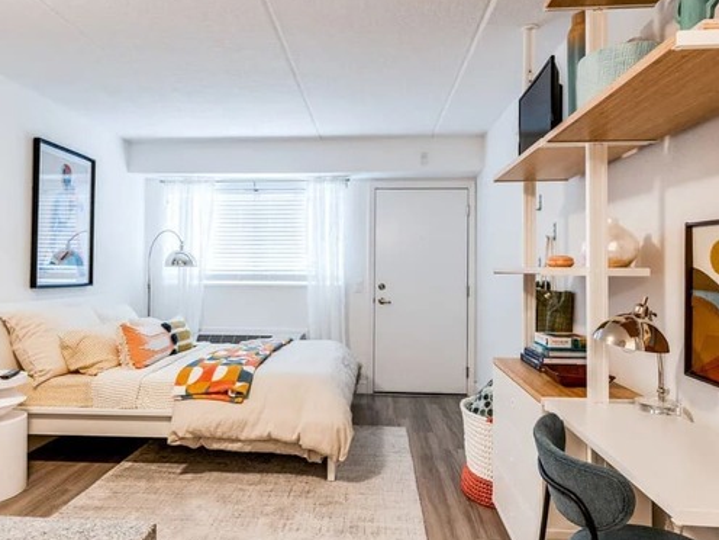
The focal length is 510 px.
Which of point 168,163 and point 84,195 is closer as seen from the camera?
point 84,195

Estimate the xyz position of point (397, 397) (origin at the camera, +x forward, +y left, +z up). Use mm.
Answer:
(4999, -371, -1248)

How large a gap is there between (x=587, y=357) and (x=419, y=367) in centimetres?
330

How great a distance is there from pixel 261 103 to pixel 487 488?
2.90 meters

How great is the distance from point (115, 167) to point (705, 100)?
443cm

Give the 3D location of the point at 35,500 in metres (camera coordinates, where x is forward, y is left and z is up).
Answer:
(2.59, 1.72, -1.22)

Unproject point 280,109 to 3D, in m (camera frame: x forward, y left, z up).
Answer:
(3.80, 0.60, 1.21)

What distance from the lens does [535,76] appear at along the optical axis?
255 centimetres

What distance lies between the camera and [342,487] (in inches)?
112

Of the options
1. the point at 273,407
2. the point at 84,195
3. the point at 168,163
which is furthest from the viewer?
the point at 168,163

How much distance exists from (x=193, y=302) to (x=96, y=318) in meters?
1.41

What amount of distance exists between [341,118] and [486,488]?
9.30 feet

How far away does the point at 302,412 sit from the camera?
2832 mm

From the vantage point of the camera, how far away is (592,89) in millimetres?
1656

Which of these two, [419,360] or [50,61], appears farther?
[419,360]

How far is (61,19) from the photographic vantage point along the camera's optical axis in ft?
7.78

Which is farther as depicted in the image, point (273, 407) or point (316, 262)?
point (316, 262)

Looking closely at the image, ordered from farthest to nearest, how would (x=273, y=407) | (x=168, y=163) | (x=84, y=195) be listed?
(x=168, y=163) → (x=84, y=195) → (x=273, y=407)

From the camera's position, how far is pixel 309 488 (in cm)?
282

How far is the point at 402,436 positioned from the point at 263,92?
264cm

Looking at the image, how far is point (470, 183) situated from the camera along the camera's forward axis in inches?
200

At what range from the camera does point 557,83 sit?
218 cm

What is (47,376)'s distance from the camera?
2965 mm
